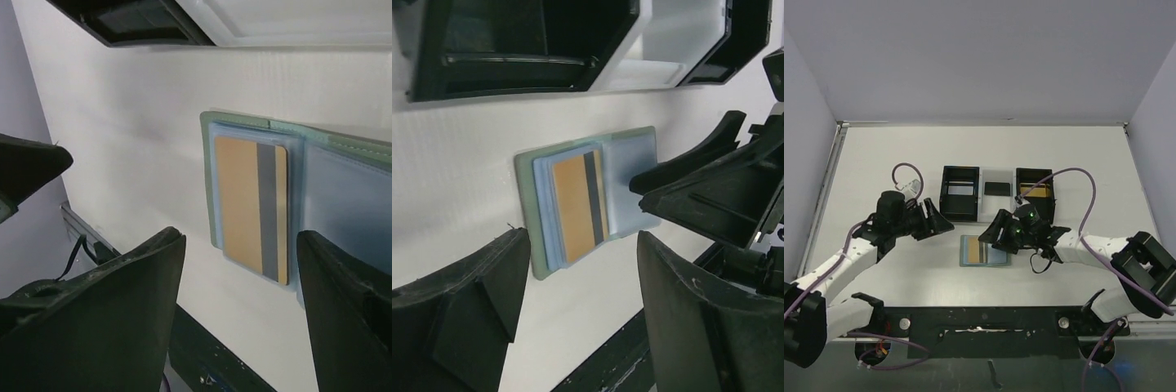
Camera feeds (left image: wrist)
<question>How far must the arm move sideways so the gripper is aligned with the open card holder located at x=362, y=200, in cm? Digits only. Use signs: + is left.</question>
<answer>-5.5</answer>
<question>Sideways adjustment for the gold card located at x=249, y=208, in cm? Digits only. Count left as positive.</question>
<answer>-0.5</answer>
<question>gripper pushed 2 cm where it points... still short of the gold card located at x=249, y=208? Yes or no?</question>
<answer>yes</answer>
